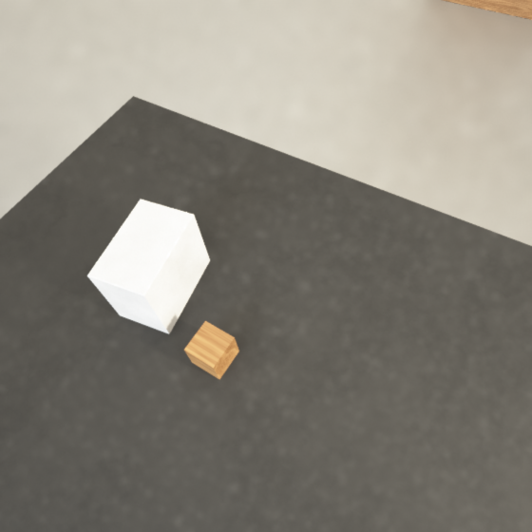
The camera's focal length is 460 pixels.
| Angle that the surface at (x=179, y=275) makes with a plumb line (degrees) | 0 |
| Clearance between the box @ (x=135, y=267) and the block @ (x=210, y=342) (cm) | 3 |
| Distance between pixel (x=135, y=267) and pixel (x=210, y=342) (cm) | 8 |
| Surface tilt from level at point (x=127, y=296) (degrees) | 90 |
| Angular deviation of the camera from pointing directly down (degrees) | 32 |
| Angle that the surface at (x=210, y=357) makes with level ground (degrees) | 1 |
